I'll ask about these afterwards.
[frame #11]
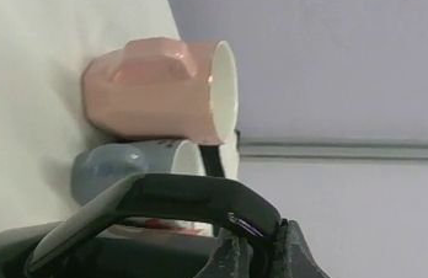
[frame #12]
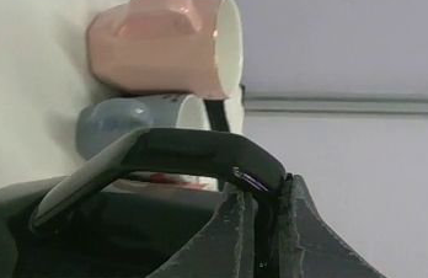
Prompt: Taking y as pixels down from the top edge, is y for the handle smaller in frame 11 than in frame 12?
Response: No

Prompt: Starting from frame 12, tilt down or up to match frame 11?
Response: Up

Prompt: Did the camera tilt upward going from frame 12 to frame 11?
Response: Yes

